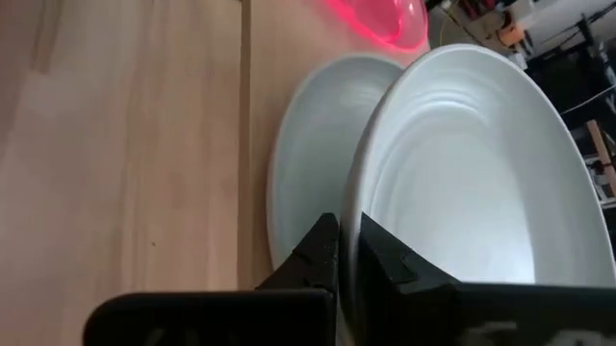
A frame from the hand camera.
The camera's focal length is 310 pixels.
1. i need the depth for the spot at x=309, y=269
6.6 cm
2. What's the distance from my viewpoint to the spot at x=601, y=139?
309.2 cm
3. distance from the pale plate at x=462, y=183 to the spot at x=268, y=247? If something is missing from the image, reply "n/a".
18.9 cm
